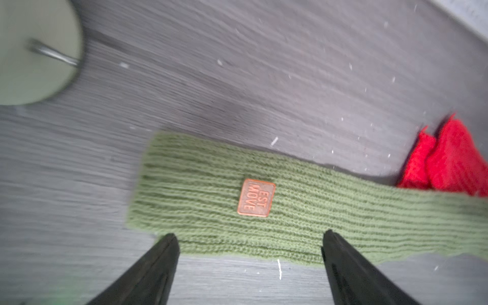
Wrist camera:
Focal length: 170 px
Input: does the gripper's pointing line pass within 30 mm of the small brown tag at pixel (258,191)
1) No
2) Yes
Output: 2) Yes
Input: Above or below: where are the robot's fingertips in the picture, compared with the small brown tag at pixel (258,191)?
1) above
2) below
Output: 2) below
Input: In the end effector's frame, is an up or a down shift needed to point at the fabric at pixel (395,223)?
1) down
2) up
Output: 1) down
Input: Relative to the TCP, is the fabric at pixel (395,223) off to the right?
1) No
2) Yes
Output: 2) Yes
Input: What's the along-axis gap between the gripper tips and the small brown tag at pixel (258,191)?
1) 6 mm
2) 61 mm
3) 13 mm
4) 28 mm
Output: 2) 61 mm
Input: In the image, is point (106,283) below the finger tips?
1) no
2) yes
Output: 2) yes
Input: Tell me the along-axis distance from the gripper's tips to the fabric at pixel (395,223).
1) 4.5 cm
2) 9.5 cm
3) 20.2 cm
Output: 2) 9.5 cm
